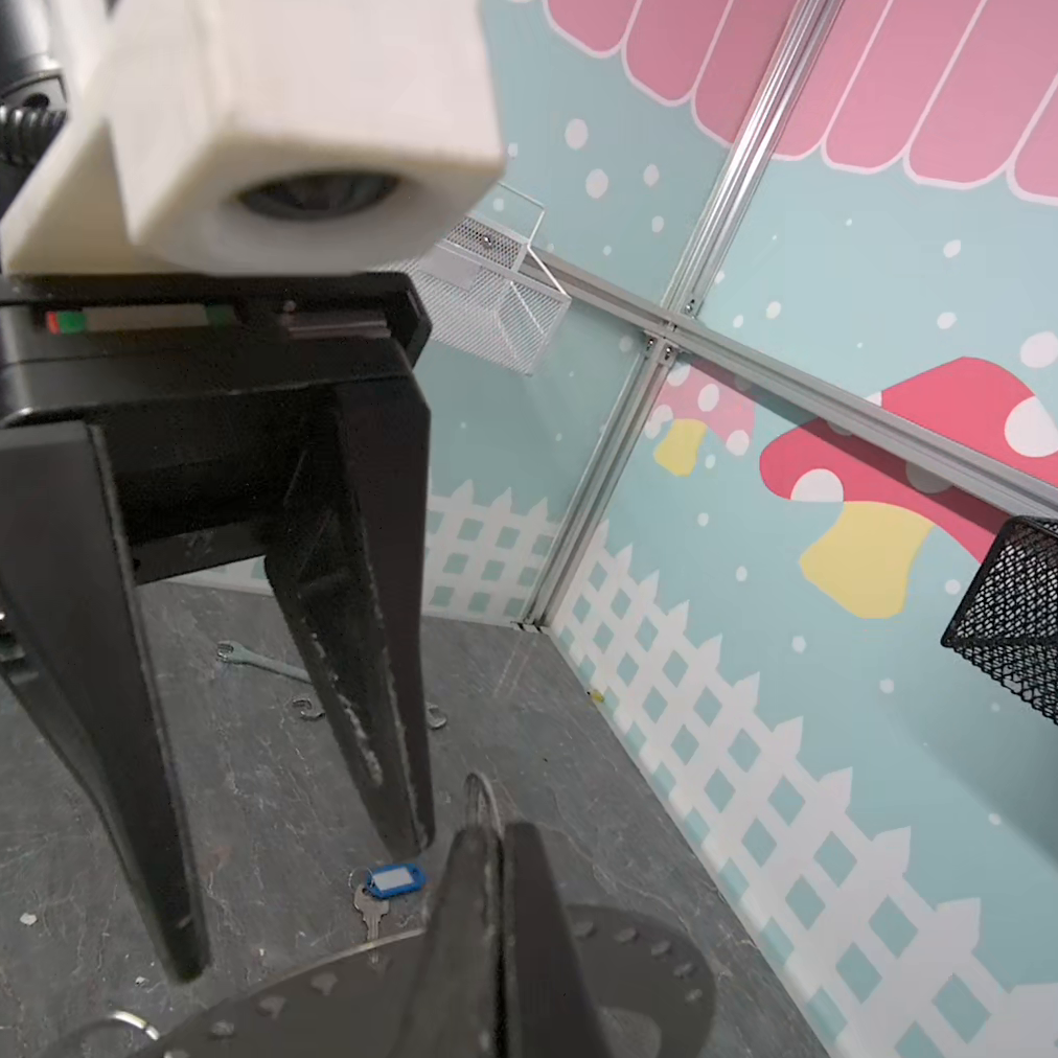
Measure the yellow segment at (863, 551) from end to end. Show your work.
True span ≈ 9.6 cm
Opposite edges: (843, 606), (881, 503)
Span in the image = √((881 - 843)² + (606 - 503)²) = 110 px
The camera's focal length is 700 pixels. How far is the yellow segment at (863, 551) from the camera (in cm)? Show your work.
Depth = focal length × true span / span in the image = 700 × 9.6 / 110 = 61.1 cm
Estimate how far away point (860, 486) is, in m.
0.67
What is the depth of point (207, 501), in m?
0.16
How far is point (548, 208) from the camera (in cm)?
79.4
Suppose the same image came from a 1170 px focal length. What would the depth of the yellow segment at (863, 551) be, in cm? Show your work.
Depth = focal length × true span / span in the image = 1170 × 9.6 / 110 = 102.1 cm
